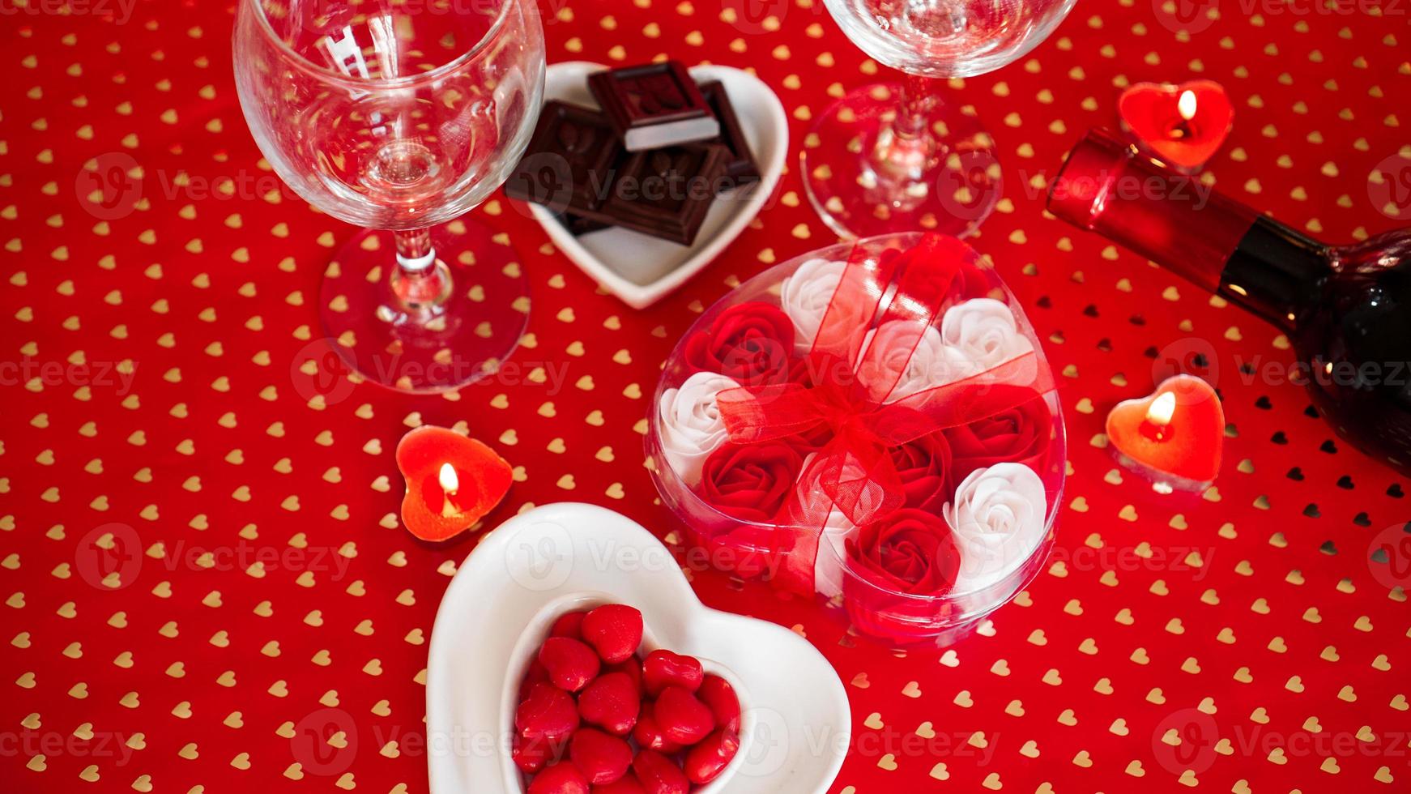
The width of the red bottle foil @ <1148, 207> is 3 cm.
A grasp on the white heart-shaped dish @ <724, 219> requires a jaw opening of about 10 cm.
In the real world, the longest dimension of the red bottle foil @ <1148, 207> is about 6 cm.
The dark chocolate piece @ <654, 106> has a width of 3 cm.
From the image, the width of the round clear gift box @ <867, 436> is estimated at 14 cm.
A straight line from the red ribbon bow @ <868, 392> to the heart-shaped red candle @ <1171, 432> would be 12 cm long.
